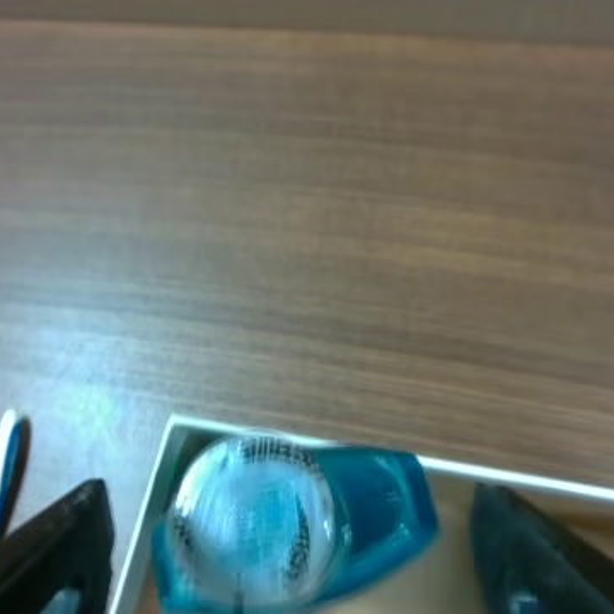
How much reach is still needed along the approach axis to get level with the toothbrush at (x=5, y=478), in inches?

6.0 in

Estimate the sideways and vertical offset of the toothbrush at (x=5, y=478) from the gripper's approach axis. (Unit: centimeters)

Left: 15.8 cm / down: 13.1 cm

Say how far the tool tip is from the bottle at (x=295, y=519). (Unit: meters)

0.006 m

